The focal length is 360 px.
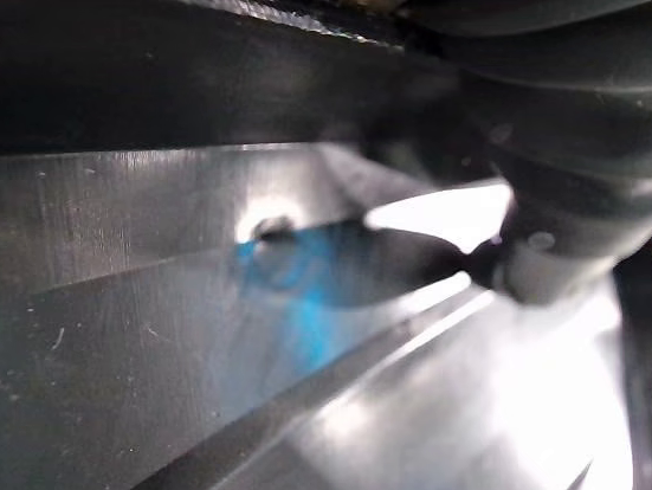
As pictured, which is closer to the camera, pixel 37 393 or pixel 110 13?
pixel 110 13

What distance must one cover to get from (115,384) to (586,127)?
0.384ft

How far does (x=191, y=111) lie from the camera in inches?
2.85

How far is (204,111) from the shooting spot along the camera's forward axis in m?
0.074

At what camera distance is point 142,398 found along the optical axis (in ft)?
0.284

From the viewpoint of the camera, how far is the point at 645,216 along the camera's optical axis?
0.069m

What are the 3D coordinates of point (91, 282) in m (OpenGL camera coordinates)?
(-0.053, -0.008, -0.083)

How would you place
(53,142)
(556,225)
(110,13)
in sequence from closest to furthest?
(110,13), (53,142), (556,225)

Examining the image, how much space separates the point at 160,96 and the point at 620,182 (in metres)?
0.093

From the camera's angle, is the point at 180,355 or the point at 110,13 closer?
the point at 110,13

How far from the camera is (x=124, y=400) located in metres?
0.084

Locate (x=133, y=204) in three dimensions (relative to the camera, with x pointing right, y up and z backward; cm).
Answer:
(-4.5, 1.0, -8.6)

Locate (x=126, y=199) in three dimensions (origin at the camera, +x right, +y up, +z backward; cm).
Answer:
(-4.6, 1.1, -8.5)

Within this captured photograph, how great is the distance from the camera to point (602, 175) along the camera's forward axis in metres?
0.077

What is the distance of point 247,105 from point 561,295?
0.114 metres

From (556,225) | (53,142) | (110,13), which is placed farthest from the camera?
(556,225)

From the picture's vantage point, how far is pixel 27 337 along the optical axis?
2.95 inches

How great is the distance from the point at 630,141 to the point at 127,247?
0.110 m

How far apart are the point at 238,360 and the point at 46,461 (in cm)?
4.5

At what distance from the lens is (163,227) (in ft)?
0.301

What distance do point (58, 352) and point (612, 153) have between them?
0.407ft

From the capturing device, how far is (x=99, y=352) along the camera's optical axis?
3.28 inches
